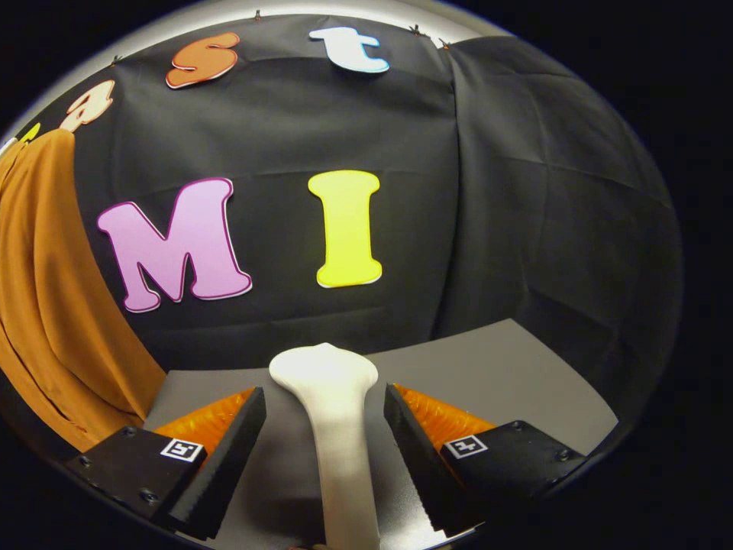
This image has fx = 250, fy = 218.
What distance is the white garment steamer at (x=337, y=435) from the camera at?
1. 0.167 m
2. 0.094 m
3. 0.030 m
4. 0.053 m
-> 1.
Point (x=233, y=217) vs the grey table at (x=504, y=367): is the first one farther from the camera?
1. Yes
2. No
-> 1.
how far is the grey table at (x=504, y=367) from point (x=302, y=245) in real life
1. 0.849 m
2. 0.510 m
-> 2.
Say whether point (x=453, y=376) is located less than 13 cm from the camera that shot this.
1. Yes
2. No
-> 2.
